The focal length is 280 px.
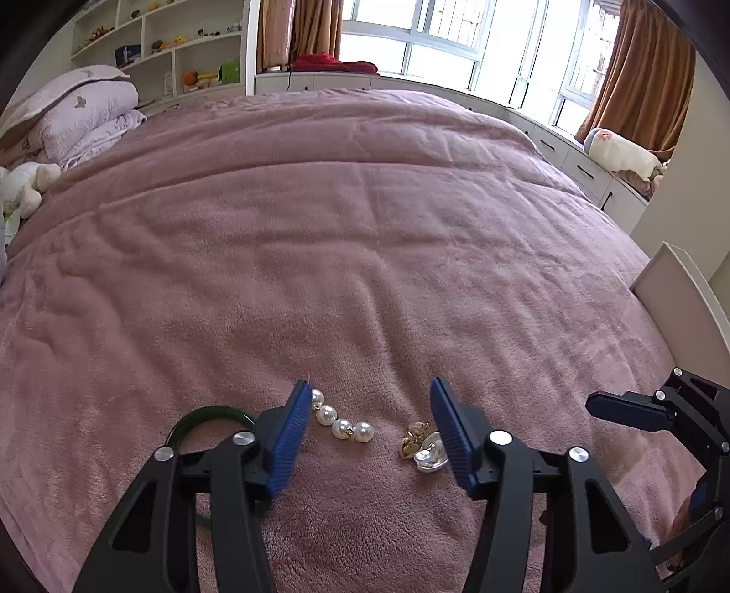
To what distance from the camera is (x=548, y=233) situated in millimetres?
318

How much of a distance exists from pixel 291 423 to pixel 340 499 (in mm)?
68

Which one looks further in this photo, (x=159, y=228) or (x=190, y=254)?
(x=159, y=228)

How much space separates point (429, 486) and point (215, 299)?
0.20m

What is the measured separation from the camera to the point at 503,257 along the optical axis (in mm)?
263

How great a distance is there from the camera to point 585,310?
9.00 inches

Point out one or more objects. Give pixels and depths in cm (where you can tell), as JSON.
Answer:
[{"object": "pink bedspread", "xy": [365, 256], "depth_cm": 23.9}, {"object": "white footboard", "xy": [685, 297]}, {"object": "dark green bangle", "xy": [205, 422]}, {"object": "white plush toy", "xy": [25, 185]}, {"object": "windowsill bench", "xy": [570, 151], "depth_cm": 111.1}]

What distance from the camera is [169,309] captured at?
18.7 cm

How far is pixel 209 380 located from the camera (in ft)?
0.51

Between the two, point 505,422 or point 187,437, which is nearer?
point 187,437

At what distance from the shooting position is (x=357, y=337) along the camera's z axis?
7.28 inches

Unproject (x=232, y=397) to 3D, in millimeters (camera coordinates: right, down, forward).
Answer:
(-82, 50, 151)

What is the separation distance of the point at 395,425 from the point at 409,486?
0.04 meters

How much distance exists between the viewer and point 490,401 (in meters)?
0.16

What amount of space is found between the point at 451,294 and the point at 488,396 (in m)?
0.09

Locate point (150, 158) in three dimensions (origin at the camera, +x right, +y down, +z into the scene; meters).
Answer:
(-0.413, -0.297, 0.349)

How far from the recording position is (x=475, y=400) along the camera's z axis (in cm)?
16.1

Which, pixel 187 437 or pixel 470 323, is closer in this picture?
pixel 187 437
